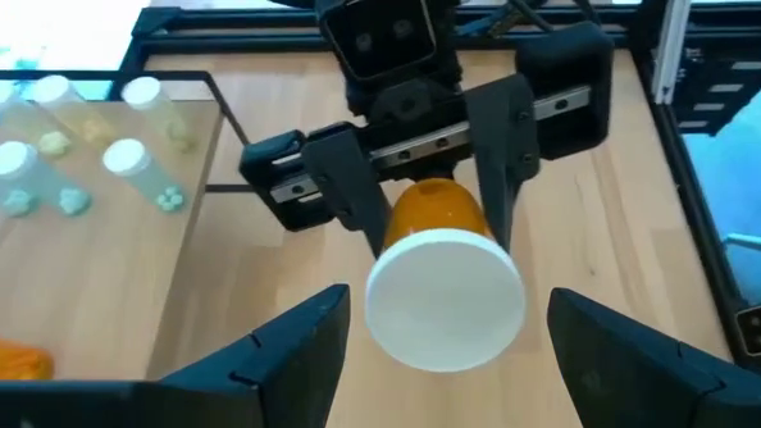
Someone says the white cap at (445, 301) is farther from the camera than the bottle at (130, 162). Are they right?
Answer:
no
Counting pixel rows from the top of the image, which of the bottle at (130, 162) or the white cap at (445, 301) has the higher row index?
Answer:
the white cap
To place a cup beside the white cap at (445, 301) on the side away from the bottle at (130, 162), should it go right or left of the white cap at (445, 301) in the image?
Answer:
right
Seen from the reverse side of a transparent slide of this photo, which side of the white cap at (445, 301) is the bottle at (130, 162) on: left or right?
Answer:
right
If the gripper always grabs whichever remaining object is closest to the camera, would it grab the bottle at (130, 162) later than the white cap at (445, 301)?
Answer:
yes
